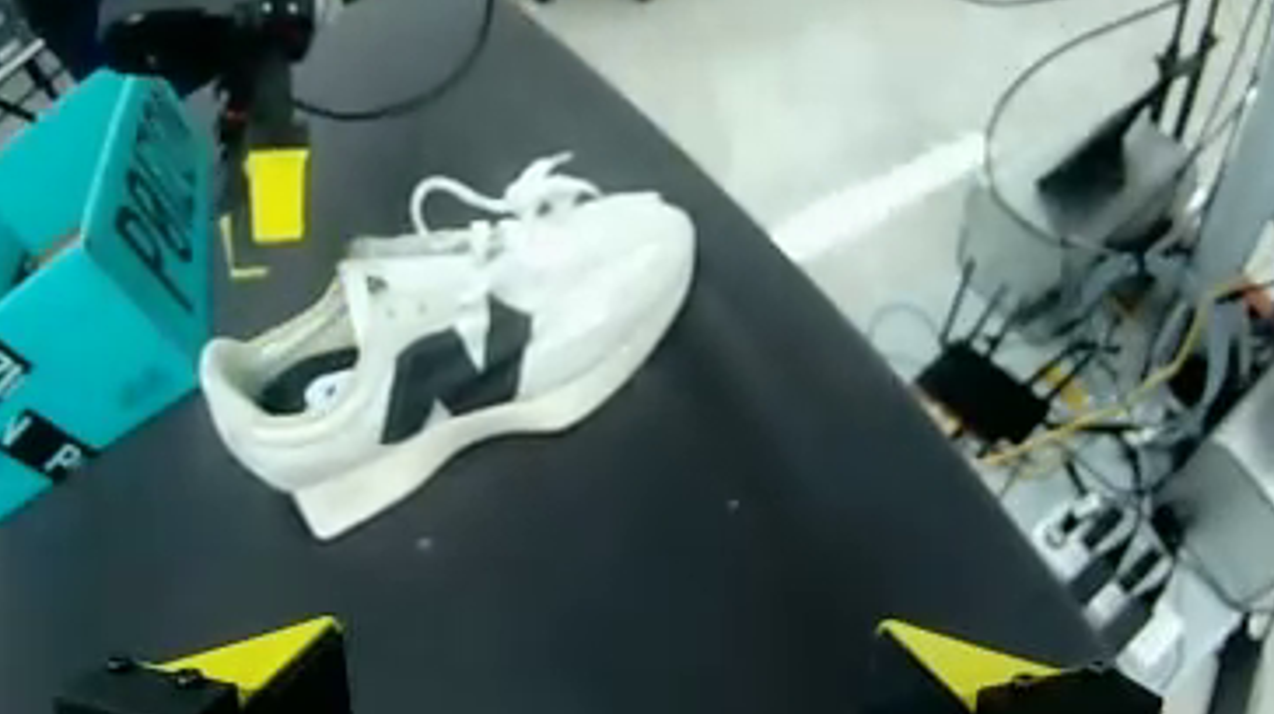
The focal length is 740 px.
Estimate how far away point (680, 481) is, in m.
0.376
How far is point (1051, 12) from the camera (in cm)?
191.0
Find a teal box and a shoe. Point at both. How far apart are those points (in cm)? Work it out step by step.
Teal box: at (57, 316), depth ≈ 39.5 cm
Shoe: at (467, 334), depth ≈ 36.9 cm
Offset in the image plane ≈ 30.1 cm
Depth offset = 39.5 - 36.9 = 2.6 cm
Total distance = √(offset in the image plane² + depth offset²) = √(30.1² + 2.6²) = 30.2 cm
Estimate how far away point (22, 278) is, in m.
0.664
